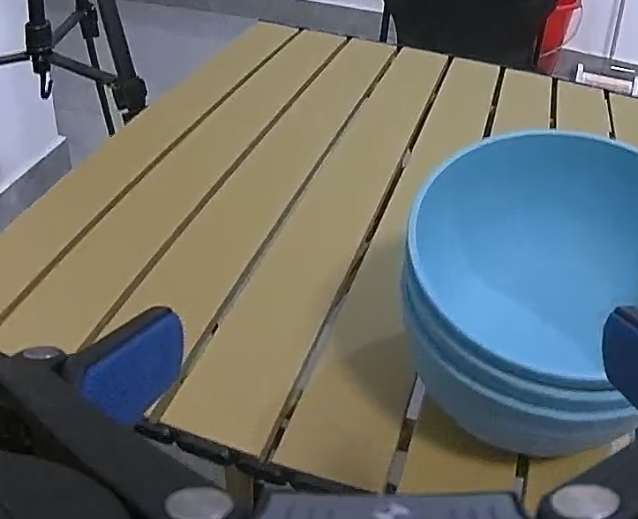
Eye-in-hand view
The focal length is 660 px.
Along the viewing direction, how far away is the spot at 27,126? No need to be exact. about 116 cm
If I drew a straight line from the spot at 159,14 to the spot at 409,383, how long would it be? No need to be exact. about 209 cm
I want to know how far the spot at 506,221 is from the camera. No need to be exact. about 34 cm
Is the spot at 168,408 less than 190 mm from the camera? no
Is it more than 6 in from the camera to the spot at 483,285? yes
